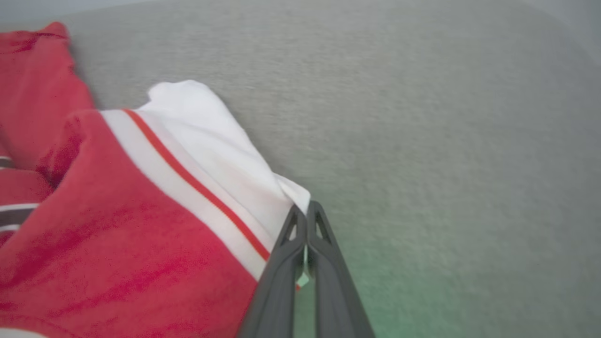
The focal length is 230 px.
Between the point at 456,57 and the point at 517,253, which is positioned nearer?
the point at 517,253

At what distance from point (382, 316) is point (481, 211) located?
0.305ft

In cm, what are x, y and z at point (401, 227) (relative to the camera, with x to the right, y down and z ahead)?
(6.2, 3.6, 14.0)

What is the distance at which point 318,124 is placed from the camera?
0.568 ft

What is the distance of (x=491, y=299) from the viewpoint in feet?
0.42

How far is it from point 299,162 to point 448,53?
188 millimetres

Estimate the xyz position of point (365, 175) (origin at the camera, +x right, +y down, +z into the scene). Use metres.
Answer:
(0.044, 0.005, 0.155)

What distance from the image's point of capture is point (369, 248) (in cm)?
13.5

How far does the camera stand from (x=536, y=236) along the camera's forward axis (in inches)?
5.69

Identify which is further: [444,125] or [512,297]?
[444,125]

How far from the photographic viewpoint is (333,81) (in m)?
0.19

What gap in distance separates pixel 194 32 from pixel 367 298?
11.00 inches

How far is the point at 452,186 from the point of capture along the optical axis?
0.15 metres

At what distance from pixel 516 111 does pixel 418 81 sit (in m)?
0.09

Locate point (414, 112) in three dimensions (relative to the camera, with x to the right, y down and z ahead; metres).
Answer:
(0.091, -0.044, 0.182)

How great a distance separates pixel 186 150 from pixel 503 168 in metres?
0.21

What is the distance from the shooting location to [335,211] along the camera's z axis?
0.471 ft

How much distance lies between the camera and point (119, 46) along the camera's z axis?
0.23 m

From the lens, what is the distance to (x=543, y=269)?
0.14 m

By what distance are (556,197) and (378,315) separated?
0.16m

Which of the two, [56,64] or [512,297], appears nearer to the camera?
[512,297]
